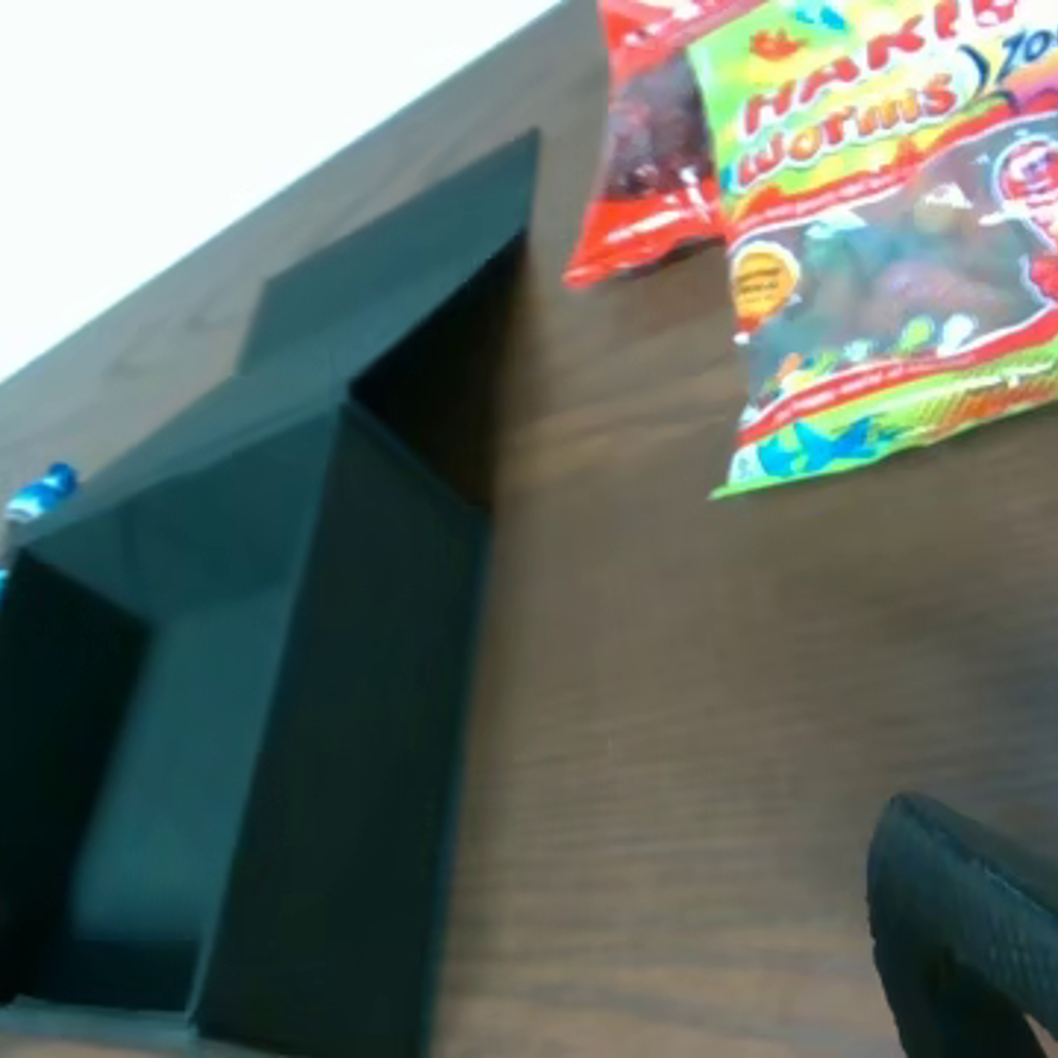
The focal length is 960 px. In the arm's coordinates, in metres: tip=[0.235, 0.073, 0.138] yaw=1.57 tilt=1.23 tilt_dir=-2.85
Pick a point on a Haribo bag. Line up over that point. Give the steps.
Haribo bag: pixel (1018, 207)
Spot straight below the gripper: below the image
Offset right in the image ≈ 0.096 m
Offset up in the image ≈ 0.187 m
Image right, in the arm's axes = (cos(yaw), sin(yaw)) = (cos(1.57), sin(1.57)) = (0.001, 1.000)
Image up, in the arm's axes = (-sin(yaw), cos(yaw)) = (-1.000, 0.001)
Move = offset right × image right + offset up × image up = 0.096 × (0.001, 1.000) + 0.187 × (-1.000, 0.001) = (-0.187, 0.096) m
New position = tip + move = (0.235, 0.073) + (-0.187, 0.096) = (0.048, 0.169) m
Length of the move = √((-0.187)² + 0.096²) = 0.210 m
Already lined up (within 0.02 m)? 0.210 ≥ 0.02, so no
